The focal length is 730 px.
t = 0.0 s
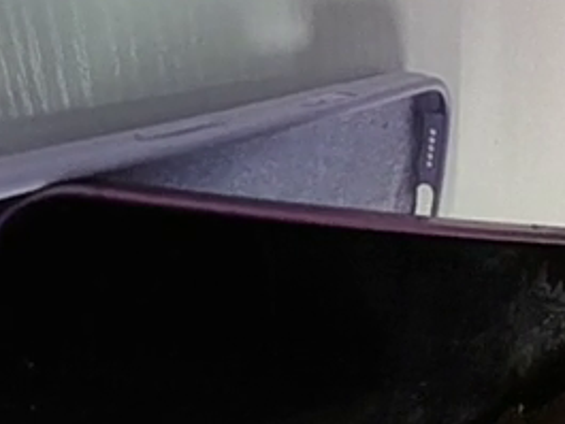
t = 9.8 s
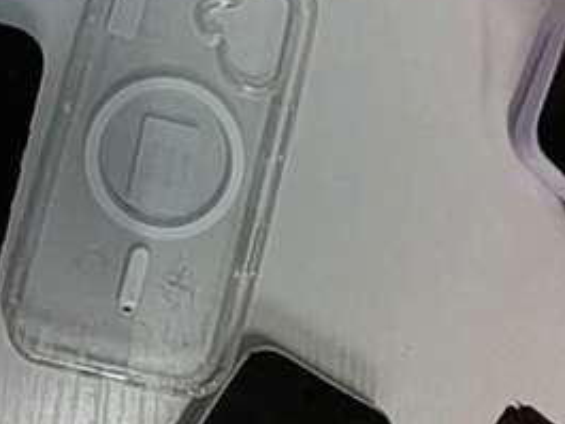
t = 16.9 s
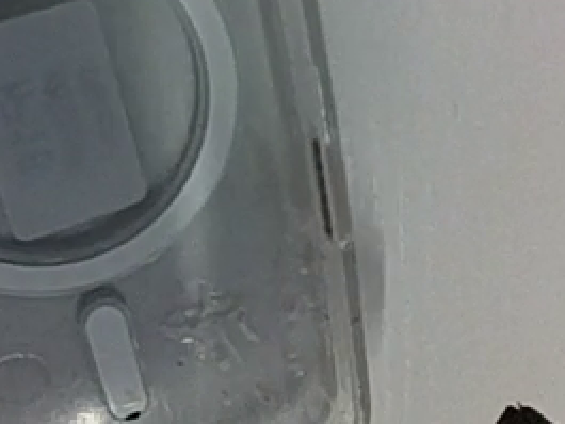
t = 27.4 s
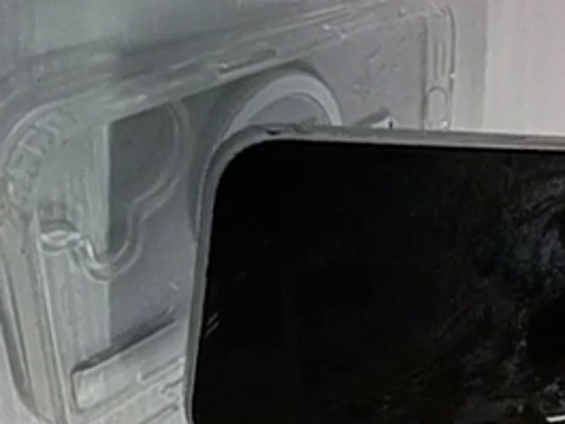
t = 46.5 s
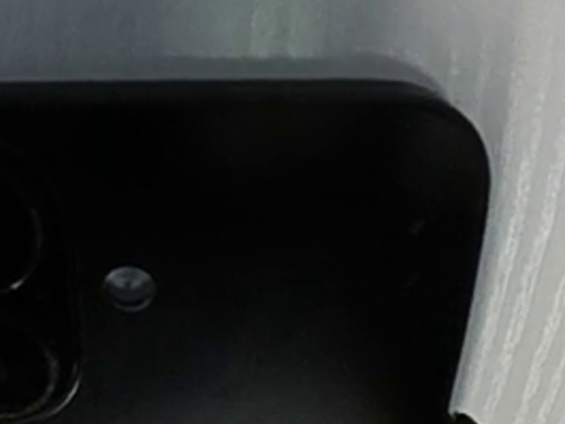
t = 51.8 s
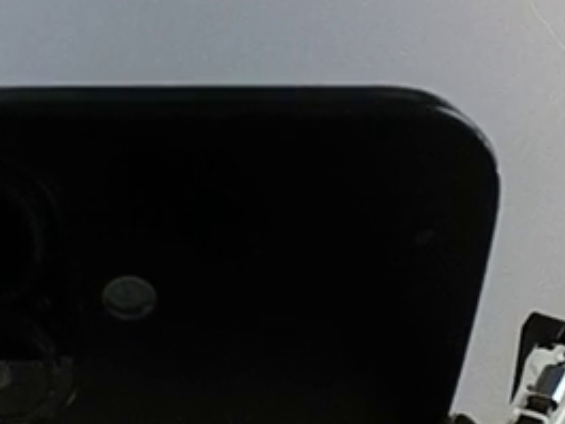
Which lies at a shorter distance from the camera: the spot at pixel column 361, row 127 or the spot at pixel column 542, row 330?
the spot at pixel column 361, row 127

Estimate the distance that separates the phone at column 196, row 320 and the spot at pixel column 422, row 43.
approx. 75.0 cm

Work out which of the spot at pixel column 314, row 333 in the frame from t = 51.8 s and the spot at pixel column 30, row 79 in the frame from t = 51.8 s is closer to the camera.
the spot at pixel column 314, row 333 in the frame from t = 51.8 s

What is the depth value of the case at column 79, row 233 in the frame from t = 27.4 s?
approx. 13.8 cm

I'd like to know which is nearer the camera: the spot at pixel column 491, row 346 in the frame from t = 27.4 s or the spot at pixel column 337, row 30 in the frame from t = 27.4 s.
the spot at pixel column 491, row 346 in the frame from t = 27.4 s

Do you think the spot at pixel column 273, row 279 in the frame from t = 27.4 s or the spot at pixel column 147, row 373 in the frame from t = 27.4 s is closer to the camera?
the spot at pixel column 273, row 279 in the frame from t = 27.4 s

